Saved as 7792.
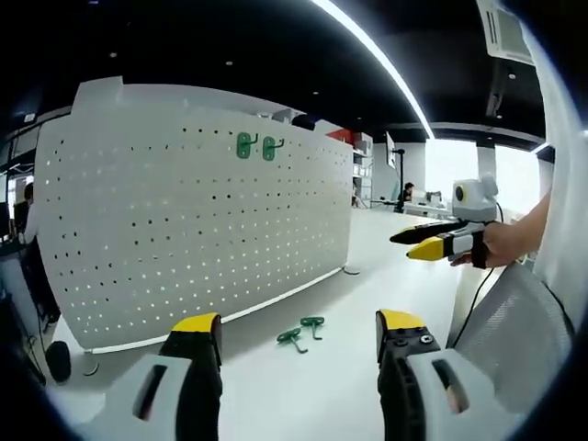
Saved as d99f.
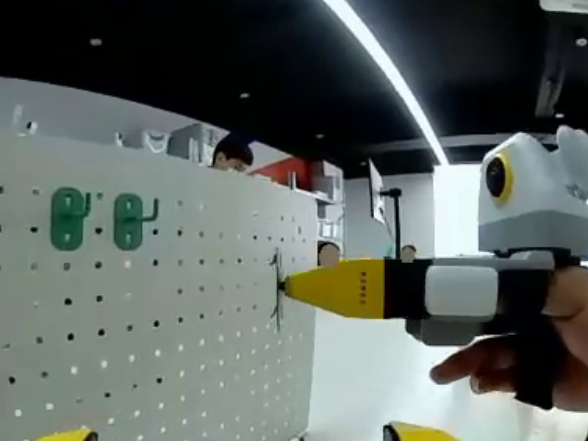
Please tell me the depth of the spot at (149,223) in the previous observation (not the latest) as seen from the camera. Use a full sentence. The range from the camera to the spot at (149,223) in the previous observation (not the latest) is 21.4cm.
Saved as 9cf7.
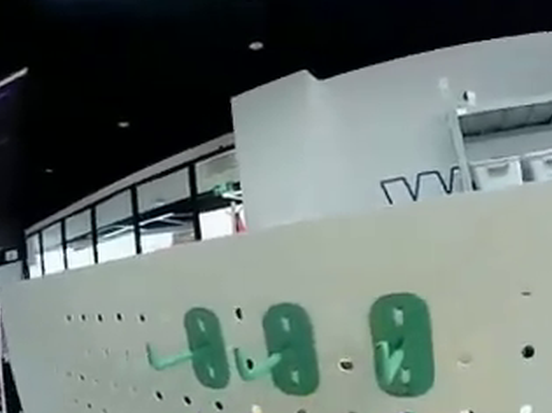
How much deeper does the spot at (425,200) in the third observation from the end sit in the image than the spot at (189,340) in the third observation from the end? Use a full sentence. Compared with the spot at (189,340) in the third observation from the end, the spot at (425,200) in the third observation from the end is farther from the lens by 311.6cm.
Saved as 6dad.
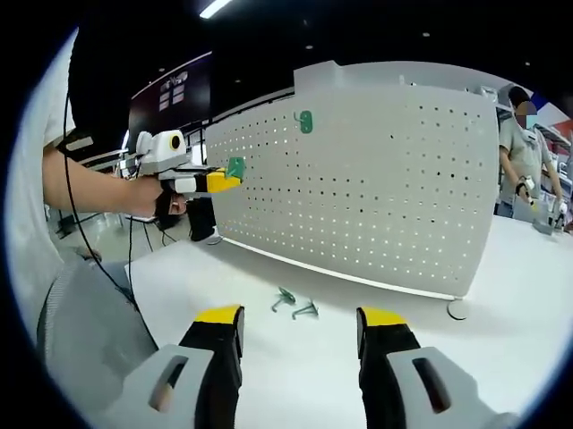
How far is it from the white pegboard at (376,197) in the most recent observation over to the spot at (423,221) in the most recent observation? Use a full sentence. The real-world distance between the white pegboard at (376,197) in the most recent observation and the spot at (423,221) in the most recent observation is approximately 9.1cm.
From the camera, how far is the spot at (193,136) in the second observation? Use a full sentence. Relative to the camera, the spot at (193,136) in the second observation sits at a depth of 287.5cm.
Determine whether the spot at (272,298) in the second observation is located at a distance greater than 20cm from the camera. yes
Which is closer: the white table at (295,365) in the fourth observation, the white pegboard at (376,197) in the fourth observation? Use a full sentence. Looking at the white table at (295,365) in the fourth observation and the white pegboard at (376,197) in the fourth observation, the camera sits closer to the white table.
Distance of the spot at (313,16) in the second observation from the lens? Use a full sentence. The z-distance from the camera to the spot at (313,16) in the second observation is 229.8cm.
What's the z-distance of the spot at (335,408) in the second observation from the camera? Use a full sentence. The distance between the camera and the spot at (335,408) in the second observation comes out to 54.7cm.
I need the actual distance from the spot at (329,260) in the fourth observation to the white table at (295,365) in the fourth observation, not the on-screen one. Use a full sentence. The straight-line distance between the spot at (329,260) in the fourth observation and the white table at (295,365) in the fourth observation is 23.3cm.
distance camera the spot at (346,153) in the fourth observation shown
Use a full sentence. Seen from the camera, the spot at (346,153) in the fourth observation shown lies at a depth of 30.3cm.
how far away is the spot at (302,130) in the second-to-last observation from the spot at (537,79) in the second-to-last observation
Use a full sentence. The segment joining the spot at (537,79) in the second-to-last observation and the spot at (302,130) in the second-to-last observation has a length of 185.9cm.
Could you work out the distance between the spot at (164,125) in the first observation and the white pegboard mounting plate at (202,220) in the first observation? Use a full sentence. The estimated distance from the white pegboard mounting plate at (202,220) in the first observation to the spot at (164,125) in the first observation is 15.7cm.
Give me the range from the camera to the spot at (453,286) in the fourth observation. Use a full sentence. The z-distance from the camera to the spot at (453,286) in the fourth observation is 25.0cm.
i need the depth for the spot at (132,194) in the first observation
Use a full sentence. Measured from the camera, the spot at (132,194) in the first observation is 18.9cm away.
